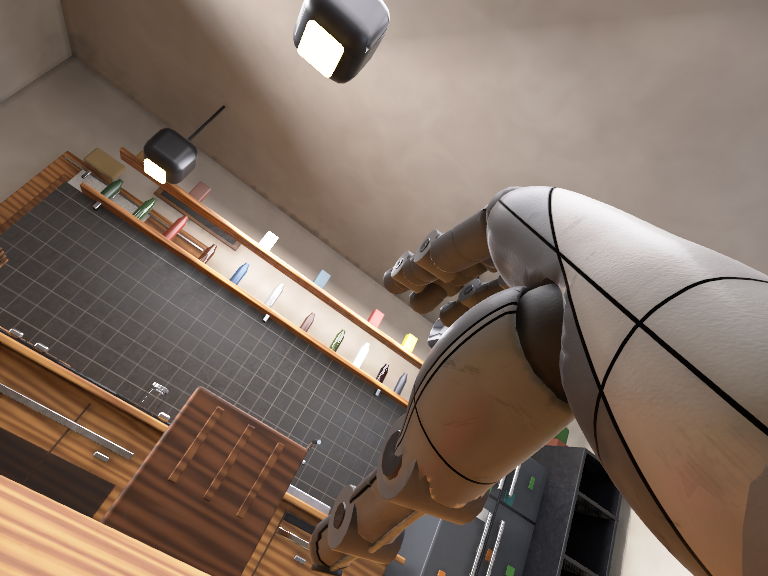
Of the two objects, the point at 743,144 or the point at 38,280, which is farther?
the point at 38,280

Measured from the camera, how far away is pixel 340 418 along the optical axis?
3.525 meters

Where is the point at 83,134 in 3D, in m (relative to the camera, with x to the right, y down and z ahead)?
(-2.583, -1.319, 3.654)

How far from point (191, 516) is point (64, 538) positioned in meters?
1.121

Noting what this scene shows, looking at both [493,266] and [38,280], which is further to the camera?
[38,280]

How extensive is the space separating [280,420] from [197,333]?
917 millimetres

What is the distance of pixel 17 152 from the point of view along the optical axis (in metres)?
3.395

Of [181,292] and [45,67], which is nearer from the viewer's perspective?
[181,292]

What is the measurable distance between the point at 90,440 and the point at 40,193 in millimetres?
2121

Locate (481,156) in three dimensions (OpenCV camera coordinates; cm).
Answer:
(62.1, -83.7, 270.6)

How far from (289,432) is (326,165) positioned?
213.9 centimetres

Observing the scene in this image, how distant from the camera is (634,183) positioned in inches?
94.19

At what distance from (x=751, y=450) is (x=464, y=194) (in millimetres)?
3105

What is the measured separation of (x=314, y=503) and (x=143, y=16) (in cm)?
357.2

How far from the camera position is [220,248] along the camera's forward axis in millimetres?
3934

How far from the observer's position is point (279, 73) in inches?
114.18

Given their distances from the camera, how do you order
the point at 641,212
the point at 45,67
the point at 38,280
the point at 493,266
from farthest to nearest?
the point at 45,67
the point at 38,280
the point at 641,212
the point at 493,266

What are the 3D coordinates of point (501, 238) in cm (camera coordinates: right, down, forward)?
(3.1, -1.3, 11.3)

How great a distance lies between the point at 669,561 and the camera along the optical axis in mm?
2995

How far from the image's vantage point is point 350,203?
12.155 ft

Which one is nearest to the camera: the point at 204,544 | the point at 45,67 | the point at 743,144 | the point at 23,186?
the point at 204,544

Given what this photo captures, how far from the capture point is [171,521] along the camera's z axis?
137.1 centimetres

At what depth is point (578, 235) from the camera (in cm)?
8.8
